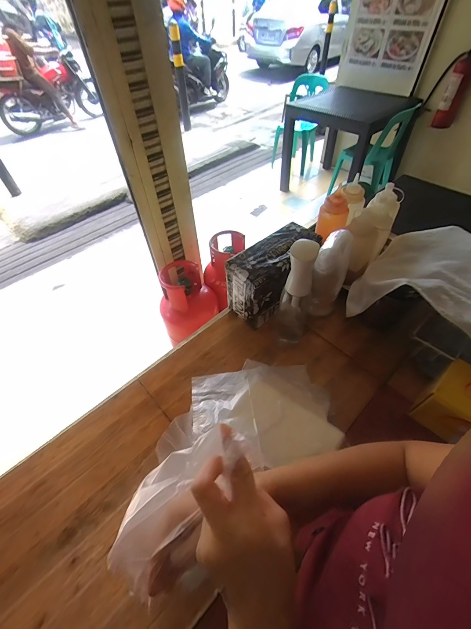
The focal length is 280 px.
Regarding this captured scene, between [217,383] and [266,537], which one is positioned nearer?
[266,537]

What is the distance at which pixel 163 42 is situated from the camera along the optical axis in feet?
3.182

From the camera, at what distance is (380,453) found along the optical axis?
0.349 metres

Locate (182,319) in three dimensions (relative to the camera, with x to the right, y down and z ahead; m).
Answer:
(-0.270, 0.028, 1.437)

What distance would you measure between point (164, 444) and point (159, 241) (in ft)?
3.793

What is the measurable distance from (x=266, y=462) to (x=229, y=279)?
395 mm

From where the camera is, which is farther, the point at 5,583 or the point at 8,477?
the point at 8,477

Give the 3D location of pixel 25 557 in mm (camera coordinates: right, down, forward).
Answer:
(-335, 387, 449)

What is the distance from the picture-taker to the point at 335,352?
690 millimetres

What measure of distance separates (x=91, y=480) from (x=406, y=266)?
81.2 cm

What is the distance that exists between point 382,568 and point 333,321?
0.589 metres

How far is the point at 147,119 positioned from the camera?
107.5cm

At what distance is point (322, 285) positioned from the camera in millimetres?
692

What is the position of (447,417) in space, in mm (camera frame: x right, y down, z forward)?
(387, 189, 516)

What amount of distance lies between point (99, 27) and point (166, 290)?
0.889 metres

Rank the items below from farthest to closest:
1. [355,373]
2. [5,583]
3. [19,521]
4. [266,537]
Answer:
1. [355,373]
2. [19,521]
3. [5,583]
4. [266,537]

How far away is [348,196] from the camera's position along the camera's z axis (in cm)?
73.4

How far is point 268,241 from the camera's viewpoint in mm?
704

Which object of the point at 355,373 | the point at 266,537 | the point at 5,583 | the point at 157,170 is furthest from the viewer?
the point at 157,170

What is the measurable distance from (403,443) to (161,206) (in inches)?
50.67

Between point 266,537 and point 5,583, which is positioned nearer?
point 266,537

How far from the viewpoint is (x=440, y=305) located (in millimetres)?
555

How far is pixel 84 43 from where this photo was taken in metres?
0.845
